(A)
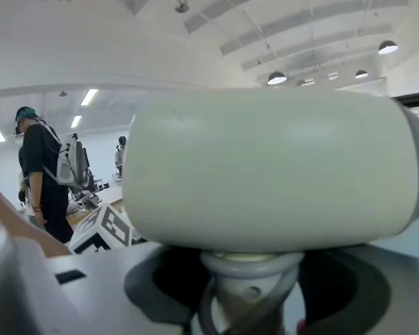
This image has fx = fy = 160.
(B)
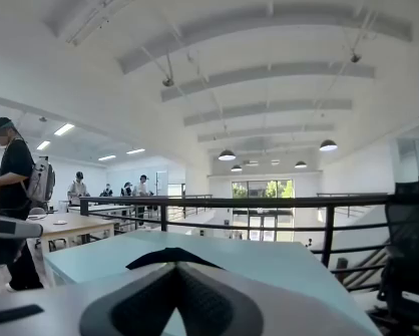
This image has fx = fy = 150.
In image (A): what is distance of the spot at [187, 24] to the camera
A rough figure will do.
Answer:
3.1 metres.
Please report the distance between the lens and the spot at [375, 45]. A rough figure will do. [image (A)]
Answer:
2.7 metres.
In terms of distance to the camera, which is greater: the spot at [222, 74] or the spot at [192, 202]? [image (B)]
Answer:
The spot at [222, 74].
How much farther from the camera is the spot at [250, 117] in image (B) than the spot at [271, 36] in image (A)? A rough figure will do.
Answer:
1.9 metres.
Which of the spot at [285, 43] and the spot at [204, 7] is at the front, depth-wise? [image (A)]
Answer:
The spot at [204, 7].
